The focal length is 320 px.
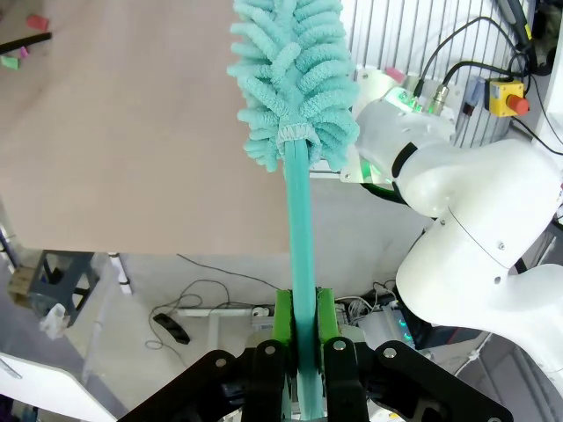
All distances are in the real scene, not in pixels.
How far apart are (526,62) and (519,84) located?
0.273 ft

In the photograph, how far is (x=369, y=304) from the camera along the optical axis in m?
1.994

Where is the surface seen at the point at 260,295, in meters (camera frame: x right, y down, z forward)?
(-0.156, 0.485, 1.921)

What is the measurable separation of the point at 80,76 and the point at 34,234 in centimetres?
34.5

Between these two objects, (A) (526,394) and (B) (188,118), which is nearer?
(B) (188,118)

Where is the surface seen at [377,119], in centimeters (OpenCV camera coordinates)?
(16.1, -17.3, 53.2)

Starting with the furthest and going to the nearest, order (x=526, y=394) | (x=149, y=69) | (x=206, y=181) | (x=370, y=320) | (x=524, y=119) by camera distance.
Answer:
(x=526, y=394)
(x=370, y=320)
(x=524, y=119)
(x=206, y=181)
(x=149, y=69)

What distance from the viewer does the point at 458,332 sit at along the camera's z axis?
162.3cm

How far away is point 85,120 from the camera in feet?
1.308

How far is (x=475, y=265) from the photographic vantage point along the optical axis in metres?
0.302

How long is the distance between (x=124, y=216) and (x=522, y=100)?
0.790 metres

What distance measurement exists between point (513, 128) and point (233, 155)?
662 millimetres

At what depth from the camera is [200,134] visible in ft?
1.444

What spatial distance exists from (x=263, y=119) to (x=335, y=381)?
3.91 inches

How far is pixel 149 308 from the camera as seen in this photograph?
193.7 cm

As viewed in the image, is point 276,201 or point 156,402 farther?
point 276,201

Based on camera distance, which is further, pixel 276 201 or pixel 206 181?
pixel 276 201

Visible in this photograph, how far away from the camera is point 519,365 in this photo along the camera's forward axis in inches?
105.22

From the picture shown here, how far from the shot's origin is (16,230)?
0.488 metres

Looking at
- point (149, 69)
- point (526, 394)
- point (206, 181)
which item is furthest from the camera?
point (526, 394)

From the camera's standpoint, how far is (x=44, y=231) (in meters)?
0.499

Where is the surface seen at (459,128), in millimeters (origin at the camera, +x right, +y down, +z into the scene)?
(380, -193, 614)

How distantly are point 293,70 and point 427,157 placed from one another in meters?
0.336
